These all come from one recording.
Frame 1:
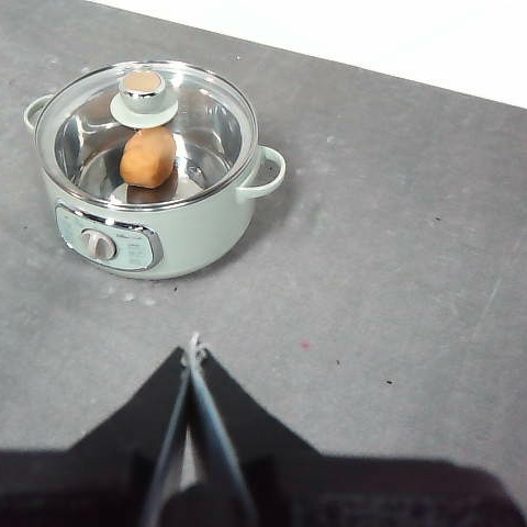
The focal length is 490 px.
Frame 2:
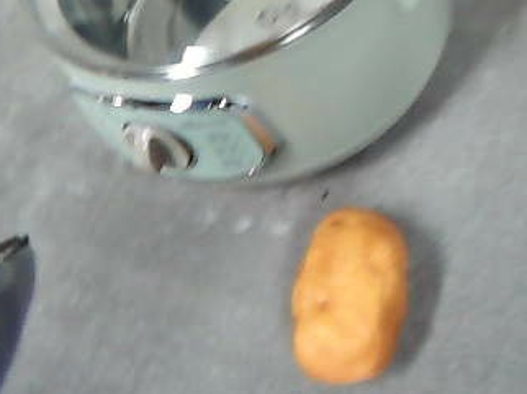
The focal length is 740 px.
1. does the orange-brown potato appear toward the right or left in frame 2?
right
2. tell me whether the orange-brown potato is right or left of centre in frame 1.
left
